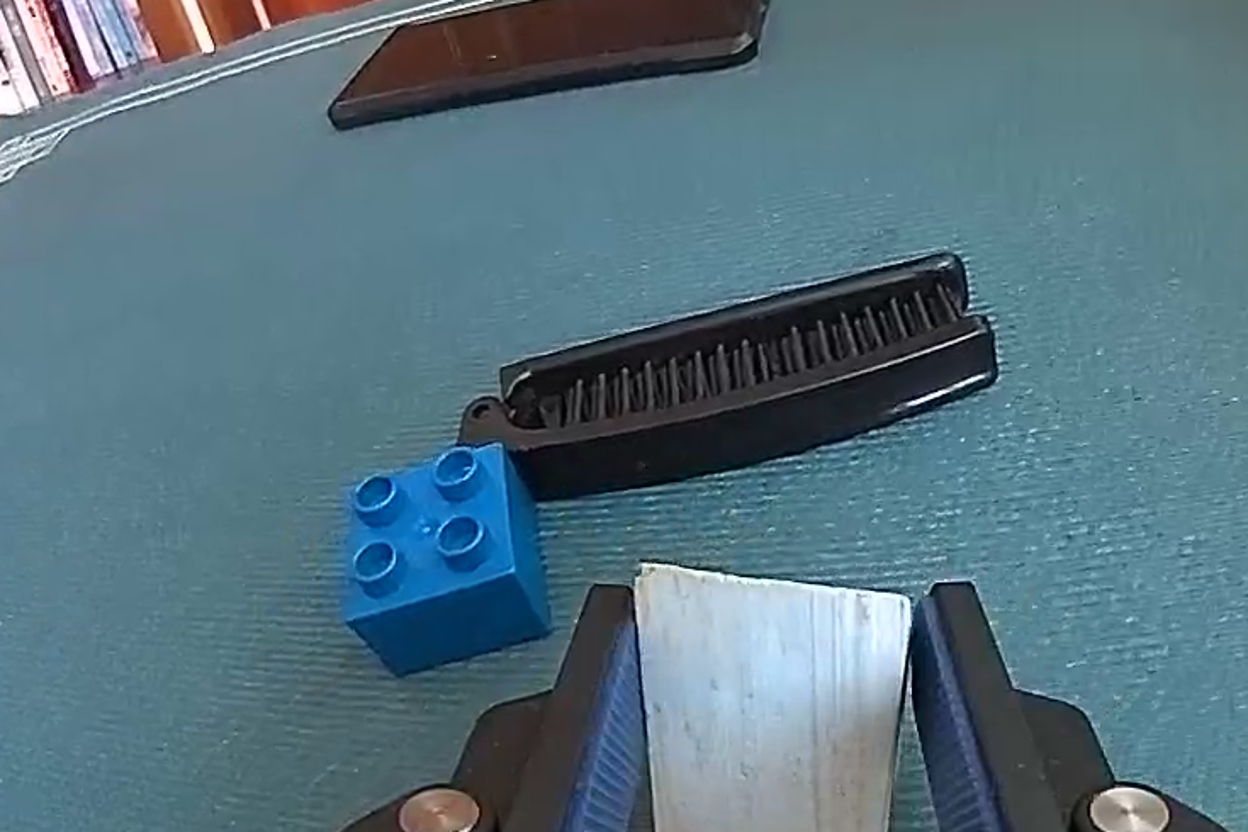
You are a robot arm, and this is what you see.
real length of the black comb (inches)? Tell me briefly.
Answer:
Best guess, 3.6 in.
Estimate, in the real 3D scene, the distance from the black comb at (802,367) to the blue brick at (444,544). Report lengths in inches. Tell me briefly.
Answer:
Close to 2.8 in.
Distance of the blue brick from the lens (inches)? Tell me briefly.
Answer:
It's about 6.4 in away.
